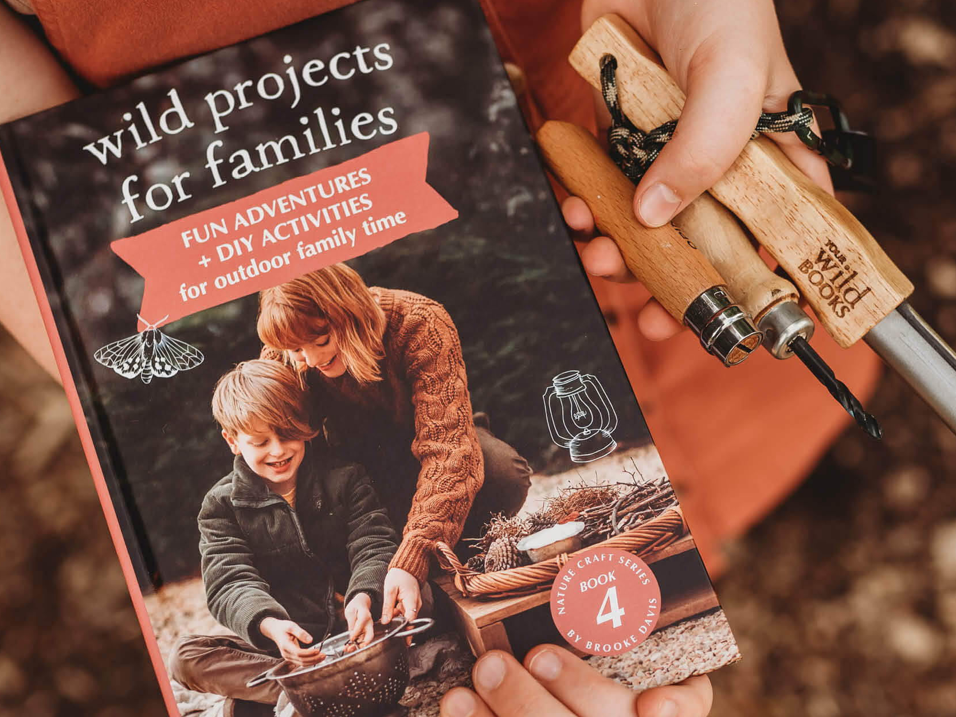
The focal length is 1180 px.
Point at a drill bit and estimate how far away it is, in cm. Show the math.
Position in the image: (835, 387)
Opposite edges: (794, 340), (880, 437)
Apparent size = √((880 - 794)² + (437 - 340)²) = 130 px
True size ≈ 3.6 cm
Distance = focal length × true size / apparent size = 1180 × 3.6 / 130 = 32.7 cm
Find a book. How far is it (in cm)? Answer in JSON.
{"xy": [371, 443], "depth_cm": 32.3}
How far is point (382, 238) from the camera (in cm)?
33.1
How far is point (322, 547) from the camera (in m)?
0.319
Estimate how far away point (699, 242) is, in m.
0.341
